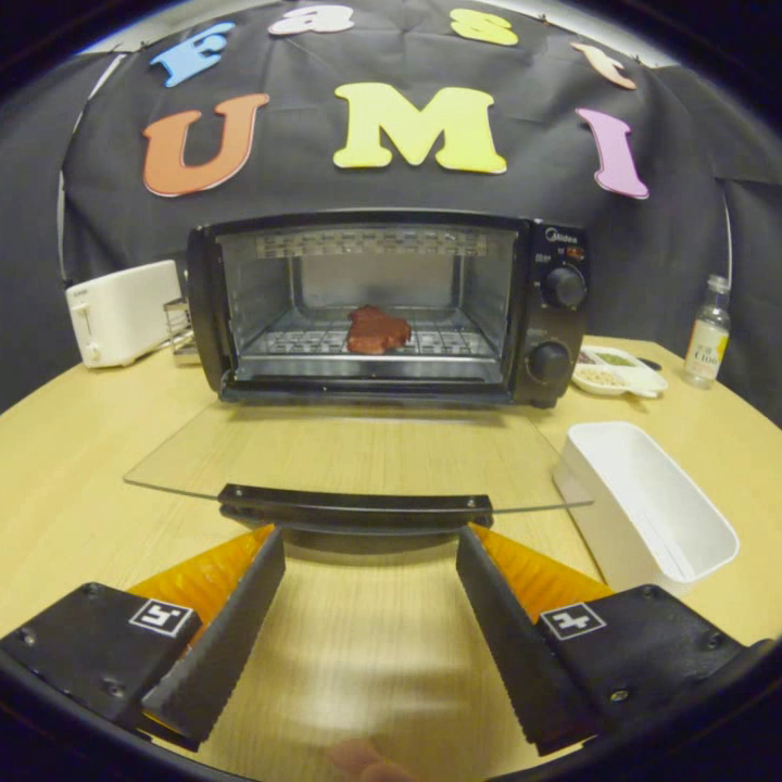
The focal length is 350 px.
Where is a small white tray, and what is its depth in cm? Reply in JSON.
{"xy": [612, 373], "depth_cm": 38.2}
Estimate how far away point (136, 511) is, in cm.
18.9
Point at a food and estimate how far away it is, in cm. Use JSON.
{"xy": [380, 332], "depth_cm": 32.3}
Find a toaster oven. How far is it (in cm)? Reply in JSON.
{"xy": [307, 273], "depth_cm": 45.2}
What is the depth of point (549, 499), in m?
0.213
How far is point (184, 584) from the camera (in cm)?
8.5
